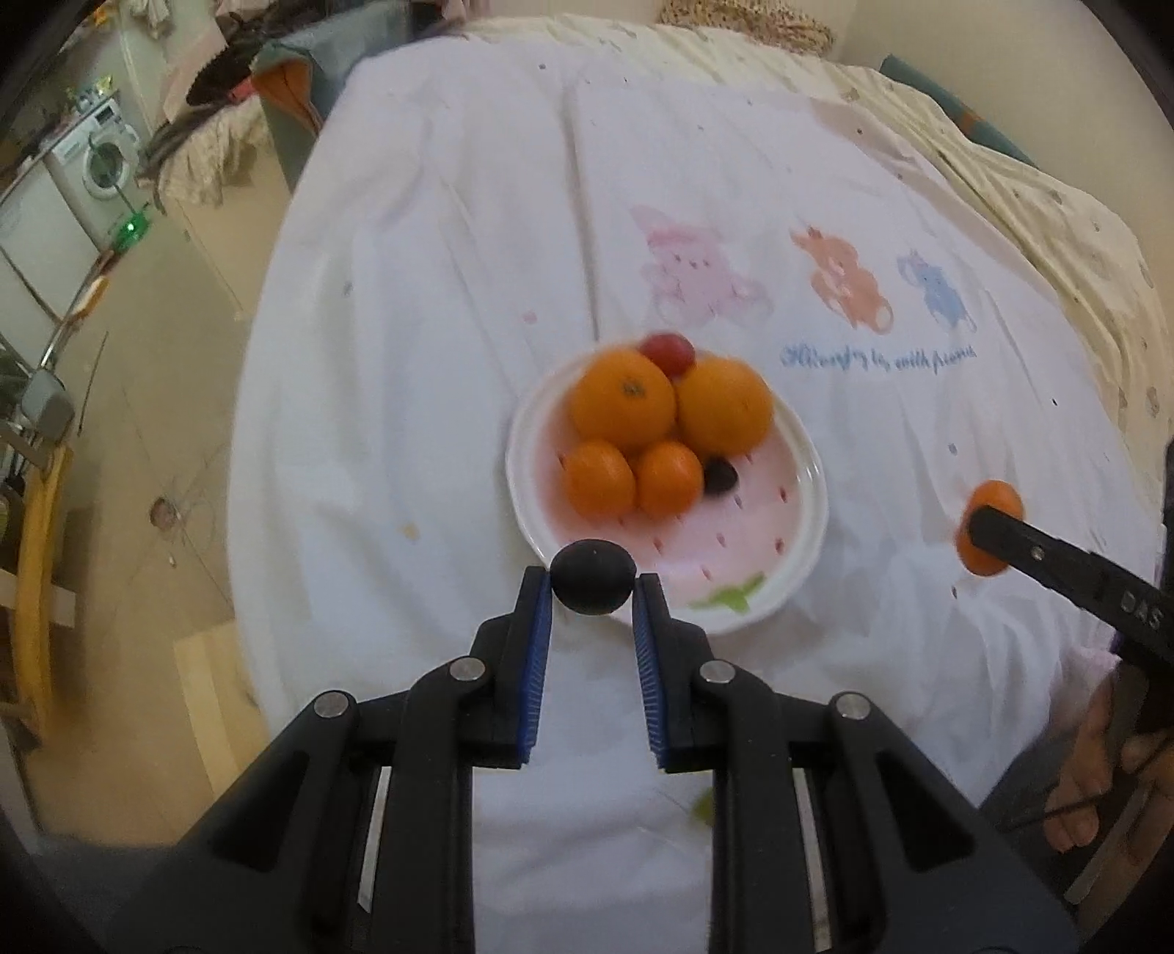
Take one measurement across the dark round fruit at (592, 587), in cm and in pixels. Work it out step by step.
Actual size ≈ 2.1 cm
Edges: (592, 539), (592, 616)
Size in the image = 616 - 539 = 77 px
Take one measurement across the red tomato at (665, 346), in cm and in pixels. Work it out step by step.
Actual size ≈ 3.2 cm
Edges: (651, 334), (688, 368)
Size in the image = sqrt((688 - 651)^2 + (368 - 334)^2) = 50 px
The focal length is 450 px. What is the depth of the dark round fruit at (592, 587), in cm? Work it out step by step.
Depth = focal length * actual size / size in the image = 450 * 2.1 / 77 = 12.3 cm
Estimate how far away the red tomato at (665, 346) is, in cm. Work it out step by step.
Depth = focal length * actual size / size in the image = 450 * 3.2 / 50 = 28.8 cm
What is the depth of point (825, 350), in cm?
33.1
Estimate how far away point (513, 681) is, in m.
0.075
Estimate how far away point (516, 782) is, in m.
0.187
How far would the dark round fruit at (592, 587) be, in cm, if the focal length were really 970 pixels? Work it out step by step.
Depth = focal length * actual size / size in the image = 970 * 2.1 / 77 = 26.5 cm
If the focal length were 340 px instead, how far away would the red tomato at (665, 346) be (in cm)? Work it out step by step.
Depth = focal length * actual size / size in the image = 340 * 3.2 / 50 = 21.8 cm
